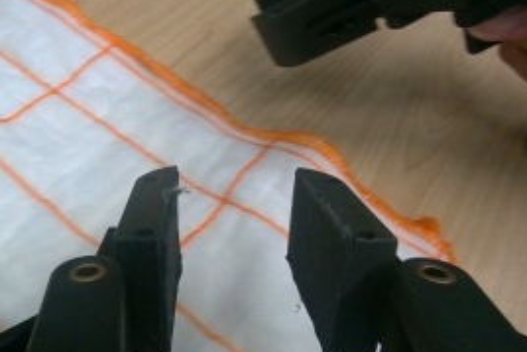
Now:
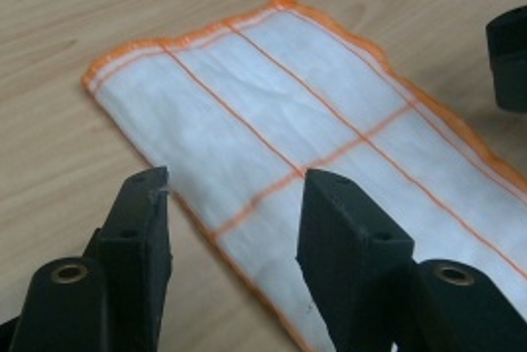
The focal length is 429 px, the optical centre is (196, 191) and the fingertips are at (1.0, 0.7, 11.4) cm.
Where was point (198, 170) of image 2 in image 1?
out of view
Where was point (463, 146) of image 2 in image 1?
[155, 80]
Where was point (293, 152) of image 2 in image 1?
out of view
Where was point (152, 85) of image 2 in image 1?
out of view
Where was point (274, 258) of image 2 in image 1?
out of view
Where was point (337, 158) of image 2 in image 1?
[22, 114]
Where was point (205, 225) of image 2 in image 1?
out of view
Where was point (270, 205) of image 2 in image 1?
out of view
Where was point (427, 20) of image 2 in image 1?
out of view
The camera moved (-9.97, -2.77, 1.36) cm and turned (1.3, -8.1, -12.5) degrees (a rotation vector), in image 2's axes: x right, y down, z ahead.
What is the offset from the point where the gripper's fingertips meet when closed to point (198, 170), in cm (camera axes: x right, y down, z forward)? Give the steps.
Match in image 1: out of view, so can't triangulate
Depth by eye ≈ 16.4 cm
Right of the camera = (x - centre x) · depth / focal length = (198 - 196) · 16.4 / 429 = 0.1 cm
Down from the camera = (y - centre y) · depth / focal length = (170 - 191) · 16.4 / 429 = -0.8 cm
From the fingertips = (right, down, depth) - fingertips = (0.1, -0.8, 16.4) - (1.0, 0.7, 11.4) = (-0.9, -1.5, 5.0) cm
If I closed now, would that point be between the fingertips? no
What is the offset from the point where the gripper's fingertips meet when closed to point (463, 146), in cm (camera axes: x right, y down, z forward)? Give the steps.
Match in image 1: (155, 80)
Lens distortion: small
Without the rotation = (155, 80) rotated by (-1.3, 8.1, 12.5) degrees = (239, 91)
Parallax in x = 239 - 463 = -224 px
Pixels from centre = 239 - 196 = 43 px
Depth = (focal length · move right - pixels from centre · move ahead) / parallax = (429 · (-9.97) - 43 · 1.36) / (-224) = (-4277.13 - 58.48) / (-224) = -4335.61 / (-224) = 19.4 cm
Right of the camera = (x - centre x) · depth / focal length = (463 - 196) · 19.4 / 429 = 12.1 cm
Down from the camera = (y - centre y) · depth / focal length = (146 - 191) · 19.4 / 429 = -2.0 cm
From the fingertips = (right, down, depth) - fingertips = (12.1, -2.0, 19.4) - (1.0, 0.7, 11.4) = (11.1, -2.7, 8.0) cm
If I closed now, would that point be between the fingertips? no
